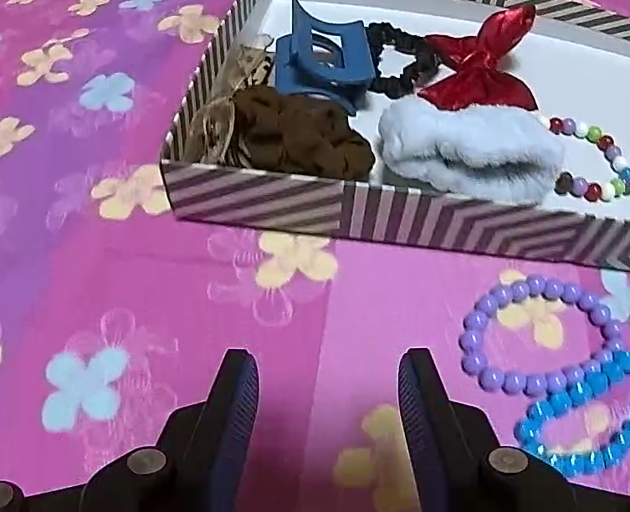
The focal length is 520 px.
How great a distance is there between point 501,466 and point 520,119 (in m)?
0.187

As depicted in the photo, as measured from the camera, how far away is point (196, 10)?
328 millimetres

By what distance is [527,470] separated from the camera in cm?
7.4

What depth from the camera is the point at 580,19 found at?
0.330 m

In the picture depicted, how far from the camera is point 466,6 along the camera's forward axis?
0.342 meters

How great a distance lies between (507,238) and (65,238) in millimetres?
205

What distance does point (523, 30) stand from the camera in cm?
28.3

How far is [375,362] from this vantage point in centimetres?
19.8

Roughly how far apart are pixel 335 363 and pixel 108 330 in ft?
0.312

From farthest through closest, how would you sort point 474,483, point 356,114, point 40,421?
point 356,114
point 40,421
point 474,483

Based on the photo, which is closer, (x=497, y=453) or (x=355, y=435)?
(x=497, y=453)

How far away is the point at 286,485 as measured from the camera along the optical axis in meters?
0.169

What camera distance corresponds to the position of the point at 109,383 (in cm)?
18.8

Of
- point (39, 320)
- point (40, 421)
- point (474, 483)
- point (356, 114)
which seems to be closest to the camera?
point (474, 483)

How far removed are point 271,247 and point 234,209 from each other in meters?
0.024

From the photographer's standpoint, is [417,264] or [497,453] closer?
[497,453]

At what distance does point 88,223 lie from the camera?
0.233 metres

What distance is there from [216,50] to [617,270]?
0.240 metres

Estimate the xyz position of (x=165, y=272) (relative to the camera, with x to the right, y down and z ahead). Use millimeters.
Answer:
(-66, 7, 219)

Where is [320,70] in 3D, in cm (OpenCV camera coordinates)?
(0.2, -9.6, 25.5)

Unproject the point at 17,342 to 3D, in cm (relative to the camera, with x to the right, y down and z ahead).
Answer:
(-12.9, 3.9, 19.5)

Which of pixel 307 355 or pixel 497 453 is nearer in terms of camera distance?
pixel 497 453

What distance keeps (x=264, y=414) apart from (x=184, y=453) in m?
0.104
